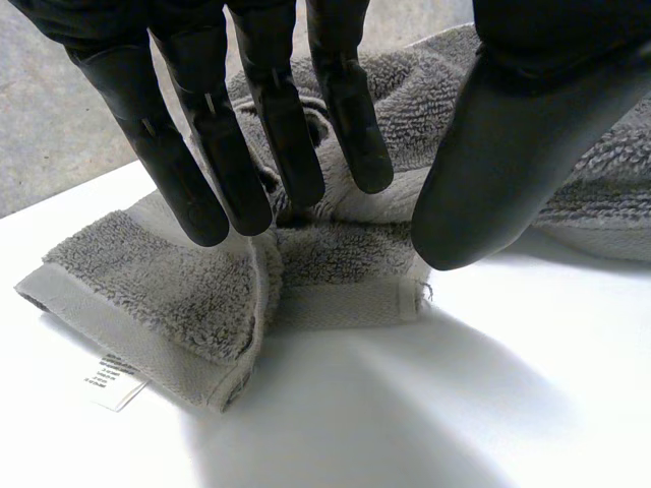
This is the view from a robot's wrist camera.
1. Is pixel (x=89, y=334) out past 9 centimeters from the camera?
yes
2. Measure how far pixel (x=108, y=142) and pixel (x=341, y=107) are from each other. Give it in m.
0.552
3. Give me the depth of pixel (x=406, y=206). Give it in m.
0.165
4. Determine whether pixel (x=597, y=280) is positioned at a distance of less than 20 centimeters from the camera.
yes
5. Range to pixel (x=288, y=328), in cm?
15.8
